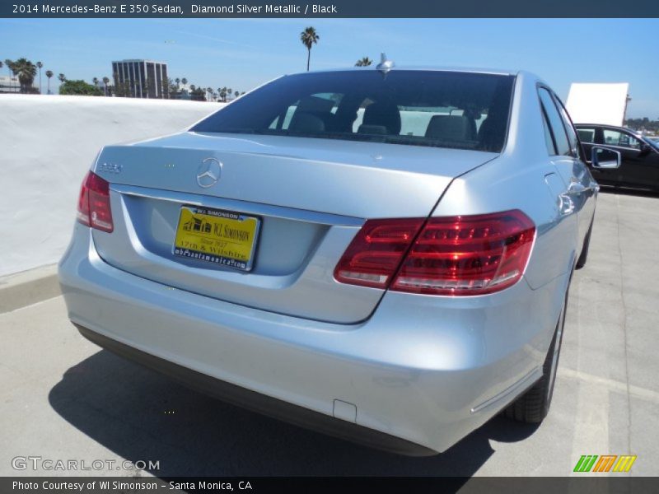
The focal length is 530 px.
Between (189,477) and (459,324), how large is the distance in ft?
4.33

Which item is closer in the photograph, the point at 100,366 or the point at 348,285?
the point at 348,285

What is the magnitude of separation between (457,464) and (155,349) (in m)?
1.36

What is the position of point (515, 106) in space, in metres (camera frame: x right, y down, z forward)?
(0.79, -0.59, 2.25)

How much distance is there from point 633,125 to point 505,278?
82.9 meters

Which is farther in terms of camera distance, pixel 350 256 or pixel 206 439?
pixel 206 439

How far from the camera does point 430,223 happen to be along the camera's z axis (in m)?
1.54

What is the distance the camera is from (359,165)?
1646 mm

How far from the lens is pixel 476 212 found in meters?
1.56

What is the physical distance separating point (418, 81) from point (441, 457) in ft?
5.81

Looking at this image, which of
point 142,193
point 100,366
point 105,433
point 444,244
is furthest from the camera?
point 100,366

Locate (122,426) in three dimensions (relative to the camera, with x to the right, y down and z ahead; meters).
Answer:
(-0.96, 0.83, 2.45)

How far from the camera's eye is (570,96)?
73.7ft

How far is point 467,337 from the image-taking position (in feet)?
5.06

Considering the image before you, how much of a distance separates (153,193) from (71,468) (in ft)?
3.94

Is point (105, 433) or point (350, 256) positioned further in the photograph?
point (105, 433)

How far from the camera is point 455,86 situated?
253 cm

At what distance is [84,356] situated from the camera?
3102 mm

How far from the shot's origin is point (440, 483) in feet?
7.14

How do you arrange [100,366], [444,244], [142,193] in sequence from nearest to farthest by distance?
[444,244], [142,193], [100,366]

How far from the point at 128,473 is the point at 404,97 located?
2.04m

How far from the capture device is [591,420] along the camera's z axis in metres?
2.65

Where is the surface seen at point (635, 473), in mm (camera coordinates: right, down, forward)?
(1308, 970, 2270)
